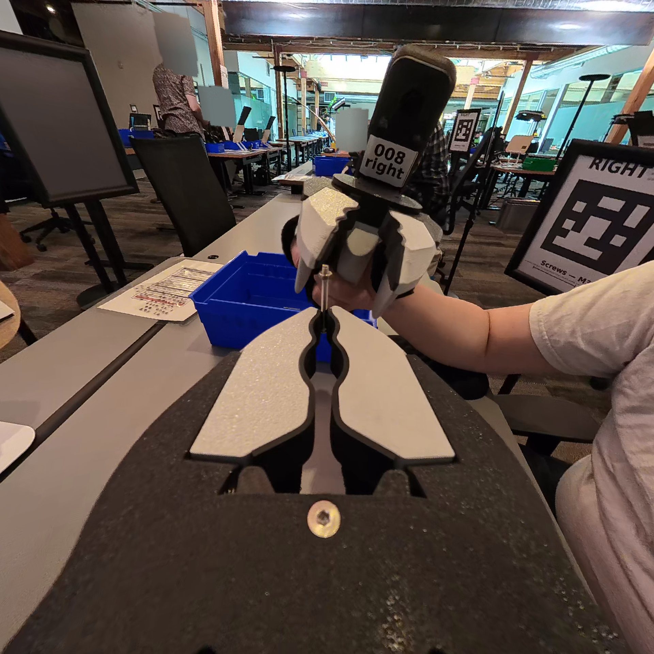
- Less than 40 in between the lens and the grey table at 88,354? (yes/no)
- yes
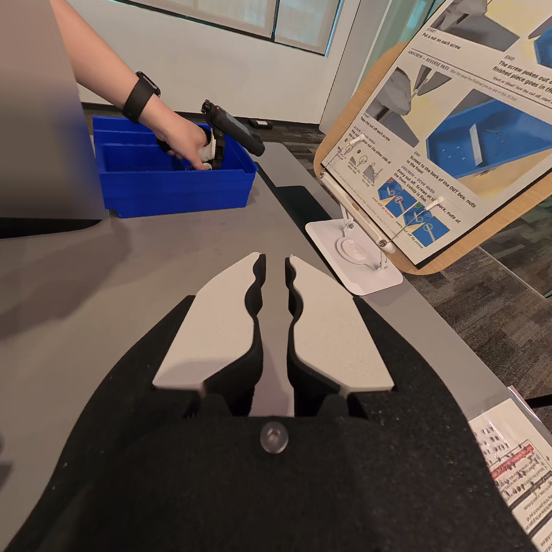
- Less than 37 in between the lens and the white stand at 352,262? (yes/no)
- yes
